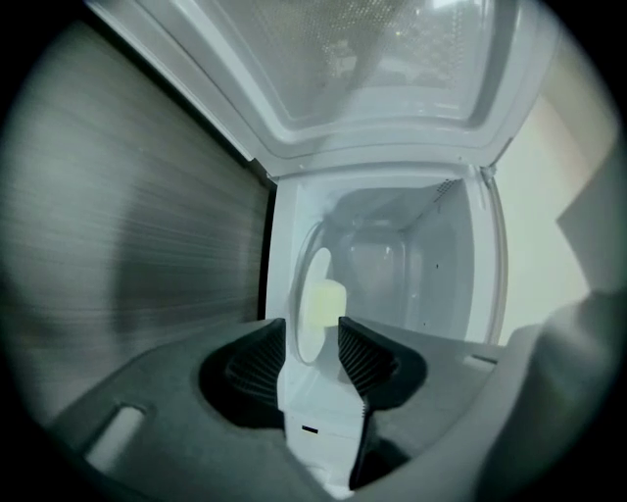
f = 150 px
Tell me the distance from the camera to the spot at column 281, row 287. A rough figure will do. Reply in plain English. 15cm or so.
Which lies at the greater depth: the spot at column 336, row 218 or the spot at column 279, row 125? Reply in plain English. Looks like the spot at column 336, row 218.
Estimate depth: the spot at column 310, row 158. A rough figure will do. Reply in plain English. That's 13cm.
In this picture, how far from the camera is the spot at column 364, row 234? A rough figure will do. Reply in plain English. It's roughly 38cm from the lens.
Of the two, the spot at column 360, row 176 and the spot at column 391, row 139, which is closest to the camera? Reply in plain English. The closer one is the spot at column 391, row 139.
